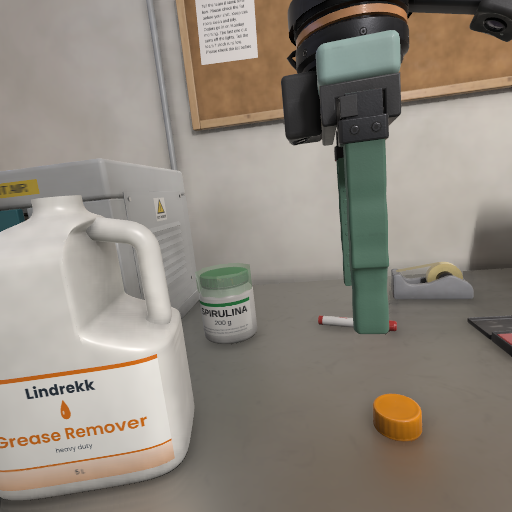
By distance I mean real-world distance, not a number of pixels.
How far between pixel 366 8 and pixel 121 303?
13.17 inches

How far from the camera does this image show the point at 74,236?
286mm

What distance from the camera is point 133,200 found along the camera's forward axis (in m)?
0.550

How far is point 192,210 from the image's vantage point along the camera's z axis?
3.093 ft

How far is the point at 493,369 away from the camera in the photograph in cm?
42.3

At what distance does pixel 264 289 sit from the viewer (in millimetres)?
884

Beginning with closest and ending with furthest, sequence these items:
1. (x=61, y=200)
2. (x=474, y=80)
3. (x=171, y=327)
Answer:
(x=61, y=200) → (x=171, y=327) → (x=474, y=80)

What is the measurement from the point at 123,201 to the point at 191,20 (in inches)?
23.63

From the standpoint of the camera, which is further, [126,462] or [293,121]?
[126,462]

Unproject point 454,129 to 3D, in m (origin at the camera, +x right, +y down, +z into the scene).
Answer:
(0.496, -0.316, 0.818)

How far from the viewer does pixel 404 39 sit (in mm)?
172

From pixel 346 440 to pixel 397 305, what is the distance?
0.403 m

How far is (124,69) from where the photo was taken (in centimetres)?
88.9

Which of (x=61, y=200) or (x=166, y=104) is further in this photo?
(x=166, y=104)

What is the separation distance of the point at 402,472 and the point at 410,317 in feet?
1.194

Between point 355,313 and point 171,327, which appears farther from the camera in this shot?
point 171,327

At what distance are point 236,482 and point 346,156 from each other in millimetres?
296

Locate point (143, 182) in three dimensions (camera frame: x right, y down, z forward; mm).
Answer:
(-205, -134, 595)

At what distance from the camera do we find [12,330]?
0.268 meters

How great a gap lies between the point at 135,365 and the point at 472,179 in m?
0.906

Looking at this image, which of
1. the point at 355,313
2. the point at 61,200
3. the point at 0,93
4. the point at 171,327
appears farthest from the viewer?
the point at 0,93

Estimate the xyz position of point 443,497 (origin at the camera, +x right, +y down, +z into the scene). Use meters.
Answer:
(0.150, 0.194, 0.262)

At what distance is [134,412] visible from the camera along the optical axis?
0.956 ft
